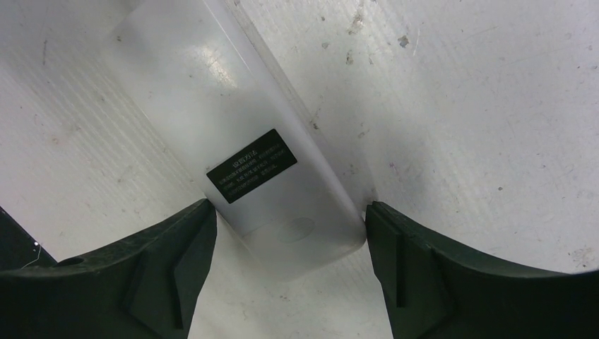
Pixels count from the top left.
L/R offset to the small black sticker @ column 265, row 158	left by 10 mm
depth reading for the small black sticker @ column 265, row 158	127 mm
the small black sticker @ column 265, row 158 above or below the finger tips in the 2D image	above
